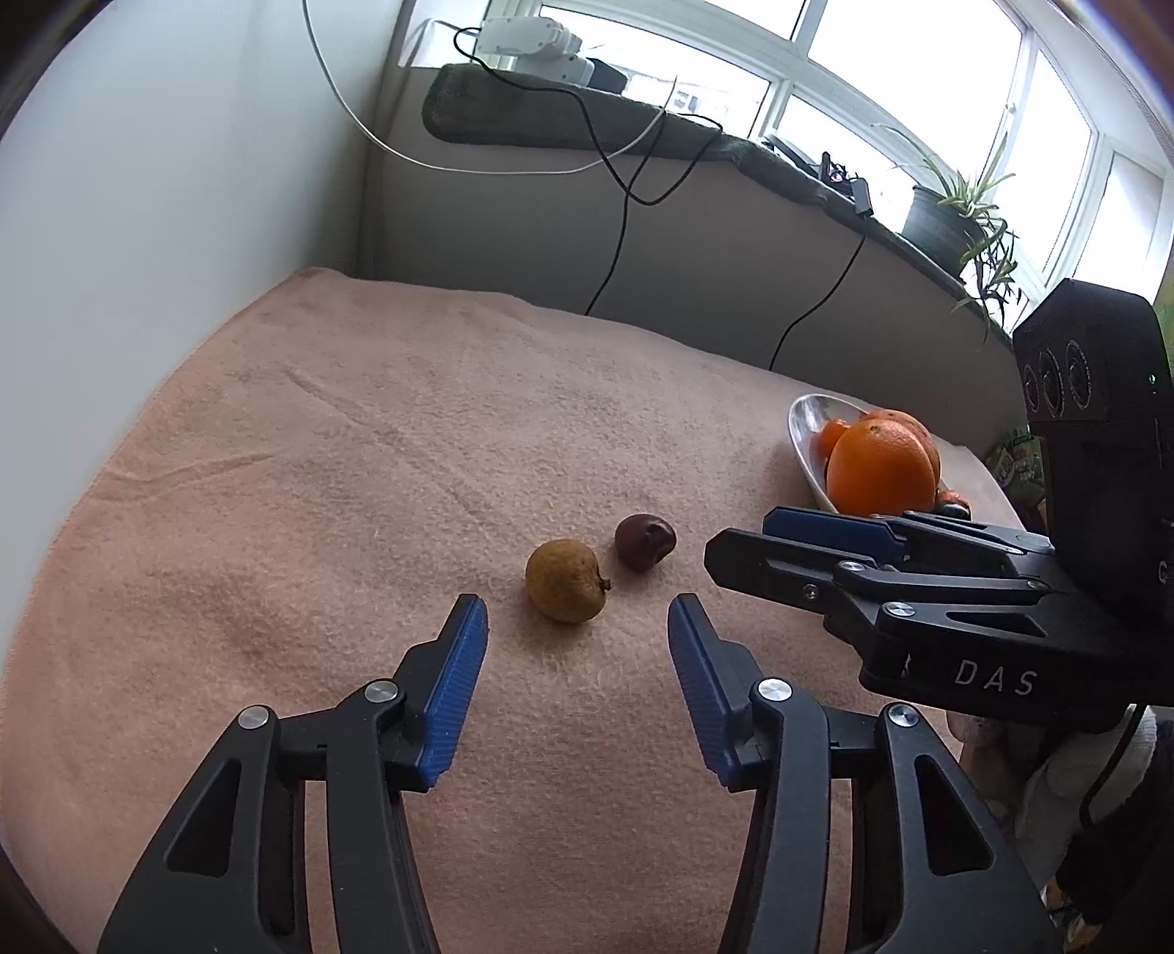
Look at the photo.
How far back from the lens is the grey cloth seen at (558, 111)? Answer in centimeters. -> about 31.6 centimeters
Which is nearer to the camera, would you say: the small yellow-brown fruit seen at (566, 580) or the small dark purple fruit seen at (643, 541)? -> the small yellow-brown fruit
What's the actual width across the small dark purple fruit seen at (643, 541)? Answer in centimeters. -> about 2.5 centimeters
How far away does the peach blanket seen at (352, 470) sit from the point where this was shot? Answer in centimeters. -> about 17.4 centimeters
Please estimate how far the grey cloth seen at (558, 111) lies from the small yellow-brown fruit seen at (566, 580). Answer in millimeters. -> about 423 millimeters
